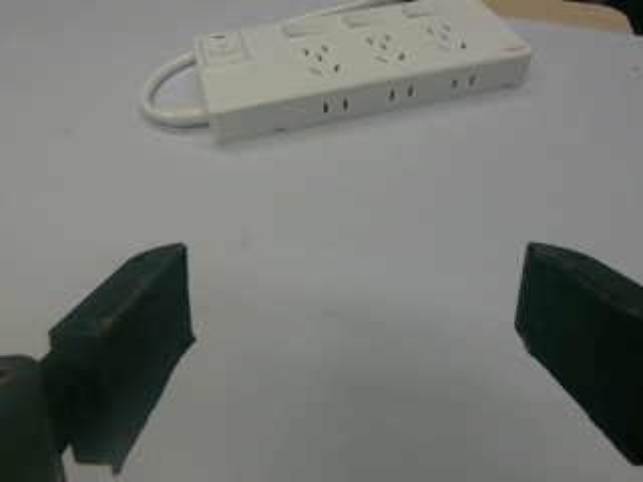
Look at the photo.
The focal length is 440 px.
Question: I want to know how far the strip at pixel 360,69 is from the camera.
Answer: It's roughly 272 millimetres from the lens.

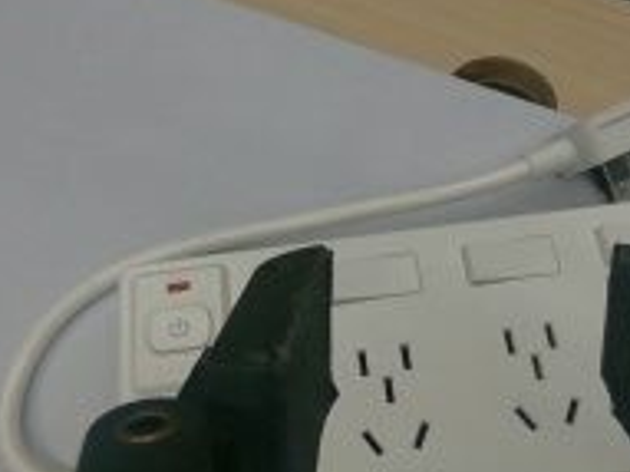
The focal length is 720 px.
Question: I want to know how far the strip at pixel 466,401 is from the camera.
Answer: It's roughly 200 millimetres from the lens.

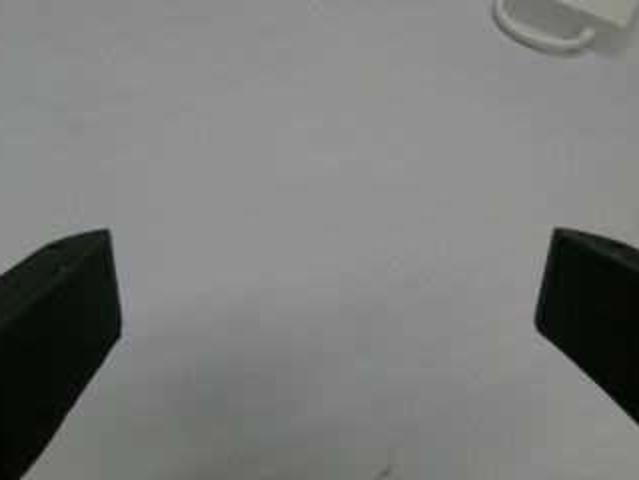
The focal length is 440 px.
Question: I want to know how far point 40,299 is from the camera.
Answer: It's roughly 65 millimetres from the lens.

